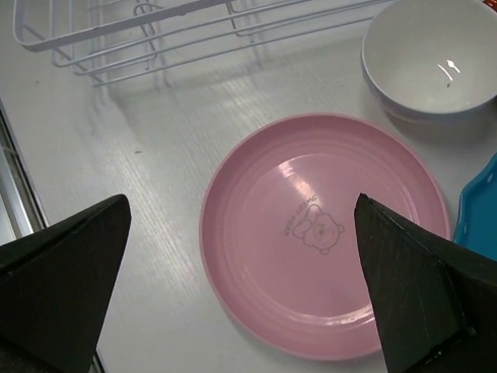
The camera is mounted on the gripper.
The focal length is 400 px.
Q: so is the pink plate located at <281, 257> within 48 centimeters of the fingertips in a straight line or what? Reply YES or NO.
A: YES
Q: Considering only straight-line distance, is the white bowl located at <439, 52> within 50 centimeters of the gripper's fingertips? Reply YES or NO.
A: YES
